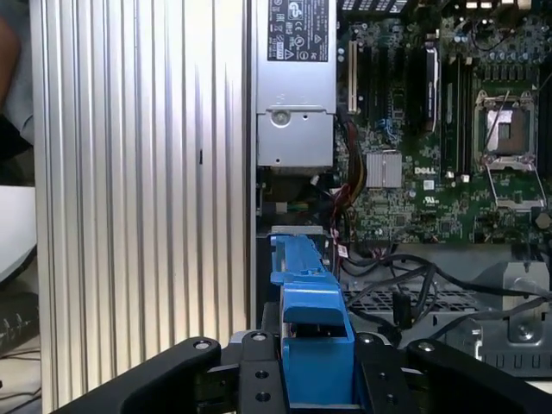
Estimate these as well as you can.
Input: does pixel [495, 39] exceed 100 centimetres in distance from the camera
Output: No.
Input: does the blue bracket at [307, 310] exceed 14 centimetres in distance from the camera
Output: No.
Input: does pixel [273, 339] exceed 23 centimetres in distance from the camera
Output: No.
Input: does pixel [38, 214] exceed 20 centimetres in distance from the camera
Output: Yes.
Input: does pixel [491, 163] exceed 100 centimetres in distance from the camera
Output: No.
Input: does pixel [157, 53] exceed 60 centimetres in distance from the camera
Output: No.
